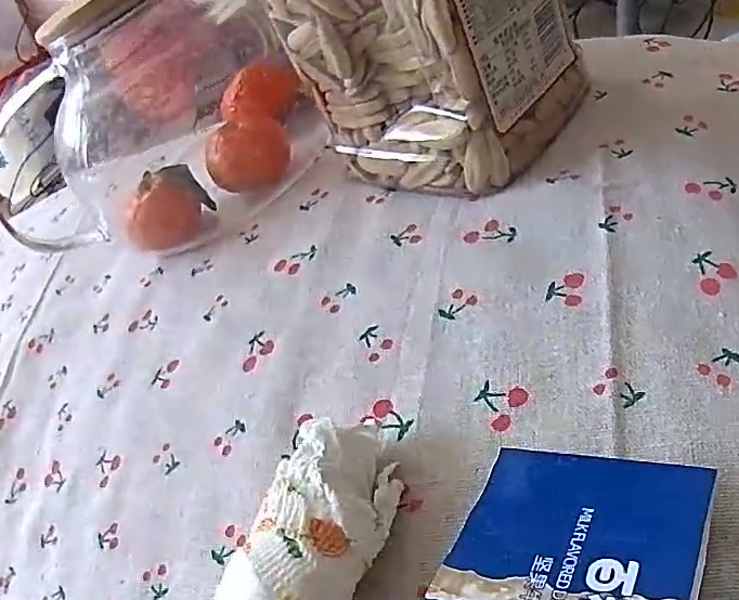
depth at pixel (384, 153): 26.1 centimeters
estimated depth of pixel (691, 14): 84.6 centimeters
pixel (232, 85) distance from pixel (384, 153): 7.9 centimeters
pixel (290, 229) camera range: 28.5 centimeters
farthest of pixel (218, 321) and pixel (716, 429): pixel (218, 321)
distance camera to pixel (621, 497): 13.4 centimeters
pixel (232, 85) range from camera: 28.0 centimeters
